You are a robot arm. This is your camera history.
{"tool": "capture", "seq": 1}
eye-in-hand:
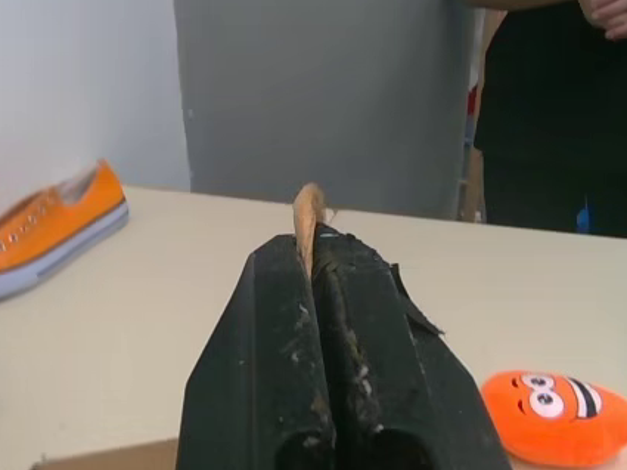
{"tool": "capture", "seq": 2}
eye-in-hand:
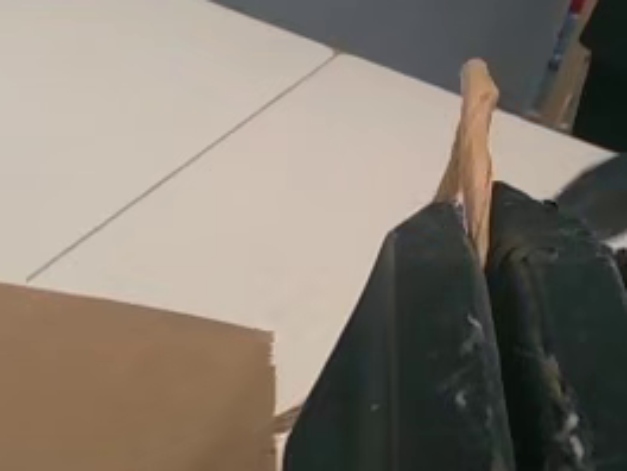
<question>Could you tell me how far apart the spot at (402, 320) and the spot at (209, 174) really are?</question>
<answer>approximately 42.2 centimetres</answer>
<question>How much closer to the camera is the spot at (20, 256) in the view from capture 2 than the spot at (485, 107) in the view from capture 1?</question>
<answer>61.8 centimetres</answer>
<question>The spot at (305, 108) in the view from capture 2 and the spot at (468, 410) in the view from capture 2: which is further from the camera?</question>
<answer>the spot at (305, 108) in the view from capture 2</answer>
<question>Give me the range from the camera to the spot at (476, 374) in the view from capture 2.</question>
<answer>approximately 6.3 centimetres</answer>
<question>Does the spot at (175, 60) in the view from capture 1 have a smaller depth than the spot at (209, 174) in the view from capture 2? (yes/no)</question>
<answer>no</answer>
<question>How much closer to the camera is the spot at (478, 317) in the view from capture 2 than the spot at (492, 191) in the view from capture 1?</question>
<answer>101.8 centimetres</answer>
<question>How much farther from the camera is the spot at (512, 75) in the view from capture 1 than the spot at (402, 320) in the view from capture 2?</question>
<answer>88.2 centimetres</answer>
